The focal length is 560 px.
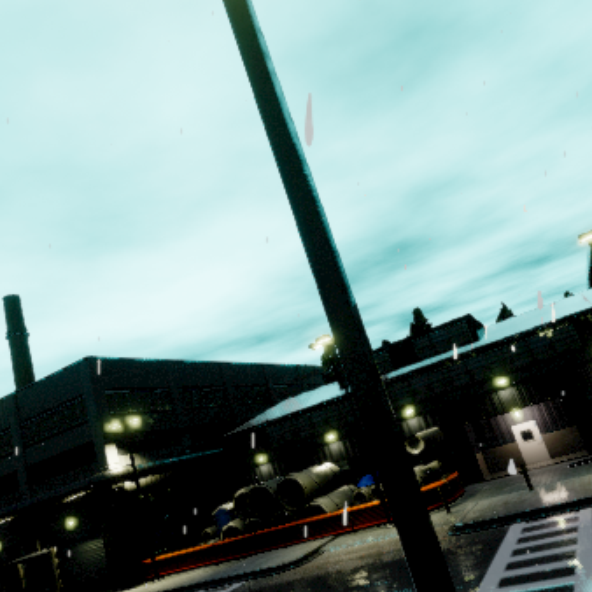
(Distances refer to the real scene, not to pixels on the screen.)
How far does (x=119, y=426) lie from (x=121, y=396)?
362 centimetres

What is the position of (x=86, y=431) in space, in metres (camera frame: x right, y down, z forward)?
(-14.36, 9.41, 37.61)

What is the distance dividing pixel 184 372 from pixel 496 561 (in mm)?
34485

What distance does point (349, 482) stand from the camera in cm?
3863

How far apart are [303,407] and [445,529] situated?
18.8 metres

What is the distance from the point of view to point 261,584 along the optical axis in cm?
2369

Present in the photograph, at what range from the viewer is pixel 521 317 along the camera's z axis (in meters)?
43.4

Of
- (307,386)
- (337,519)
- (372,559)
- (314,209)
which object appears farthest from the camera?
(307,386)

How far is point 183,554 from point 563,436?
24.4 m

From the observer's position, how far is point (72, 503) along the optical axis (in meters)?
37.4

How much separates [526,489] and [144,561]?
2327cm

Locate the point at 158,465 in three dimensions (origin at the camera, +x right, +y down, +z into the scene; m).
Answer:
(-9.58, 11.84, 38.24)

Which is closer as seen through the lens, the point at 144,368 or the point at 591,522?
the point at 591,522

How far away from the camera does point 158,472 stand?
38.2 m

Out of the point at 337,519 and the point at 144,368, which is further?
the point at 144,368

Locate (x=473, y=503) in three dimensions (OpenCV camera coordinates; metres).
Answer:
(8.26, 9.80, 26.34)

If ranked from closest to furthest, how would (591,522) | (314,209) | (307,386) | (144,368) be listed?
(314,209) < (591,522) < (144,368) < (307,386)

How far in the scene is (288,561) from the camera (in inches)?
1009

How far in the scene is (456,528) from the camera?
22.6 metres

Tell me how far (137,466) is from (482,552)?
82.0 feet

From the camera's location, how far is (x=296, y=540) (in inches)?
1195

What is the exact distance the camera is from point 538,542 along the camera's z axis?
1739 cm

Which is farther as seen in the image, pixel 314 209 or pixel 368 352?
pixel 314 209
